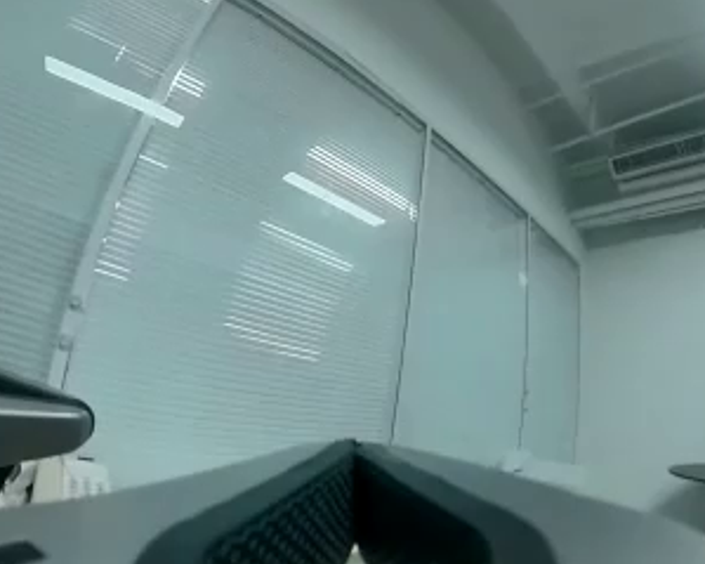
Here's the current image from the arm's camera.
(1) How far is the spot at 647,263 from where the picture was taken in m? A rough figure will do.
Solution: approx. 2.3 m
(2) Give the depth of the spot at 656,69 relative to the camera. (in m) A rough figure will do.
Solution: approx. 1.6 m
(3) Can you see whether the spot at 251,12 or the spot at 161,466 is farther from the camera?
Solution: the spot at 251,12
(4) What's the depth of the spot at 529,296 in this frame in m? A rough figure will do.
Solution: approx. 2.0 m
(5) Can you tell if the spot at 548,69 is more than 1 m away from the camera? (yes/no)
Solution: yes
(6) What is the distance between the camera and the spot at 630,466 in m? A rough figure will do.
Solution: approx. 2.0 m
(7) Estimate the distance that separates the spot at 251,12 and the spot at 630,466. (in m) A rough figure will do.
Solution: approx. 3.4 m
